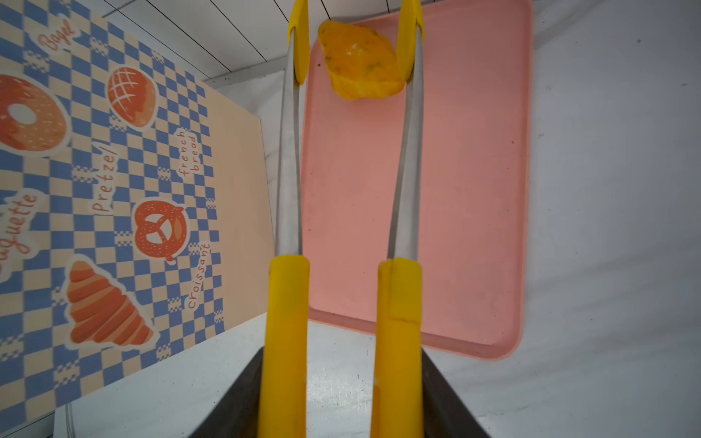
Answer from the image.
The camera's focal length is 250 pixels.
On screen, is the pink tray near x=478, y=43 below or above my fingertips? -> Above
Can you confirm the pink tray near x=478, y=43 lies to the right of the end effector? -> Yes
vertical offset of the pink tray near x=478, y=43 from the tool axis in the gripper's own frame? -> Up: 13.1 centimeters
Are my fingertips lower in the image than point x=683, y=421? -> No
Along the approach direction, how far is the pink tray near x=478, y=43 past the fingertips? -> 27.6 centimeters
